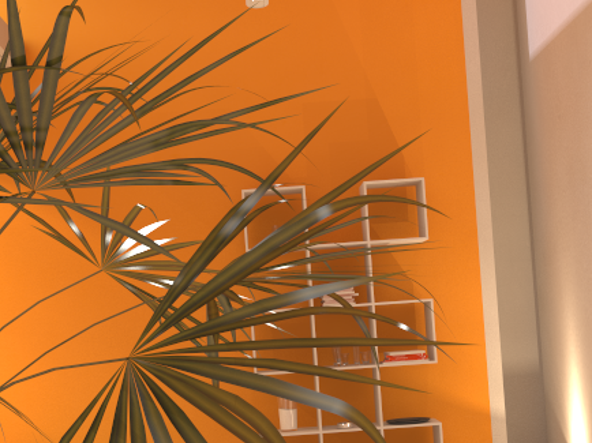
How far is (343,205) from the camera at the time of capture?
1975 mm

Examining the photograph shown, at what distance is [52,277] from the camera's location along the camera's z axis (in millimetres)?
8139

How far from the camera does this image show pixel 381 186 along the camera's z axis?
805cm

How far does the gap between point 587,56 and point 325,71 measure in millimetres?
1986

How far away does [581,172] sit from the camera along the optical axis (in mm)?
7179

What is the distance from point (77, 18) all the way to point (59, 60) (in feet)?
20.5

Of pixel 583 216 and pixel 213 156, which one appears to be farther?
pixel 213 156

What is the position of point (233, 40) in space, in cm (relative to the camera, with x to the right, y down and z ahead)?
(-42, -122, 830)

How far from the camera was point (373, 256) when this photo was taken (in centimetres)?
820

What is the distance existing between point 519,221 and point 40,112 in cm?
675

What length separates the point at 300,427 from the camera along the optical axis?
8092 millimetres

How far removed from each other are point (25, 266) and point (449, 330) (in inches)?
114

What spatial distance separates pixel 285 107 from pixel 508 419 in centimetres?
273

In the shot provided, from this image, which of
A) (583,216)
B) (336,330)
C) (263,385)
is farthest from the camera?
(336,330)

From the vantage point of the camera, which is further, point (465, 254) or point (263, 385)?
point (465, 254)

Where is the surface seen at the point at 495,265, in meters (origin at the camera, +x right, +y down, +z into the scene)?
(1.44, 0.32, 8.72)

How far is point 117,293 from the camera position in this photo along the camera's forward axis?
814 centimetres

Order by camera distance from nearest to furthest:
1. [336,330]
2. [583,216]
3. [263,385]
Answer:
[263,385] → [583,216] → [336,330]

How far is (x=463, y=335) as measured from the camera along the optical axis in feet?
26.8

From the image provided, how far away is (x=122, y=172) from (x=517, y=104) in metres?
6.54

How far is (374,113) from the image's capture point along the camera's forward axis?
27.2ft

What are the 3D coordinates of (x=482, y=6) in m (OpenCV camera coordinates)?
(1.34, -1.55, 8.87)
